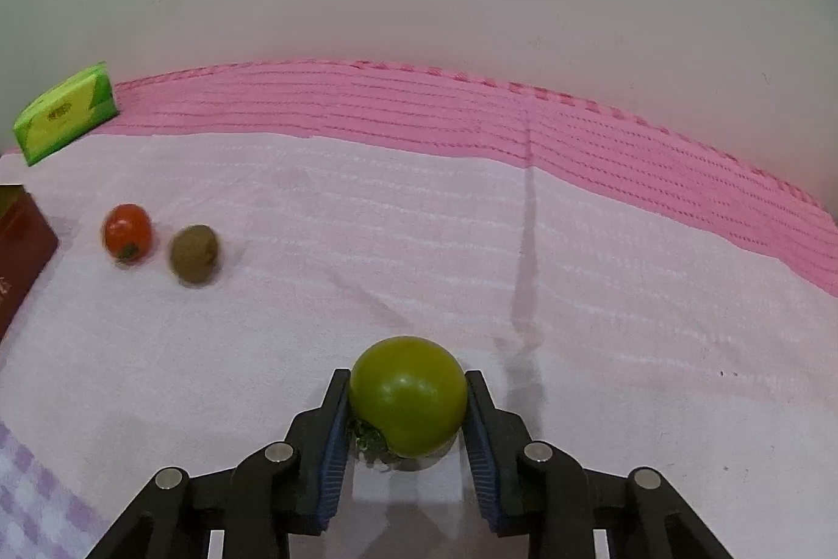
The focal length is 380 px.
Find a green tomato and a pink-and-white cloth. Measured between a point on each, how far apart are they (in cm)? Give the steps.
Green tomato: at (407, 388), depth ≈ 9.5 cm
Pink-and-white cloth: at (668, 308), depth ≈ 15.4 cm
Offset across the image ≈ 13.1 cm
Depth offset = 15.4 − 9.5 = 5.9 cm
Straight-line distance = √(offset across the image² + depth offset²) = √(13.1² + 5.9²) = 14.4 cm
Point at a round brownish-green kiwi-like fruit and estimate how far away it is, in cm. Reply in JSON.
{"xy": [194, 251], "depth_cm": 14.5}
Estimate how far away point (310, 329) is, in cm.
14.3
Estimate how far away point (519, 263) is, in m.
0.17
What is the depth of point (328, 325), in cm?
14.5
